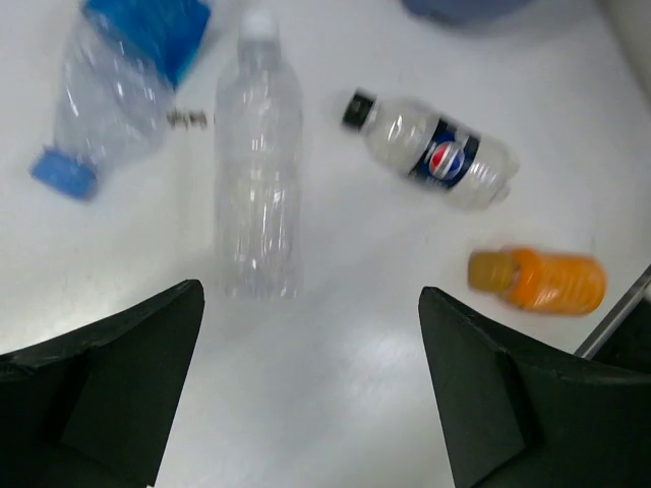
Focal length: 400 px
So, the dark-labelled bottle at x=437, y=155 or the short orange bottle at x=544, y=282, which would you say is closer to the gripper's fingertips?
dark-labelled bottle
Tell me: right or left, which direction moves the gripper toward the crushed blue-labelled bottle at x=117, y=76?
left
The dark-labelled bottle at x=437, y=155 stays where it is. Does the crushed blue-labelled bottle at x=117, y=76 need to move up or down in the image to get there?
down
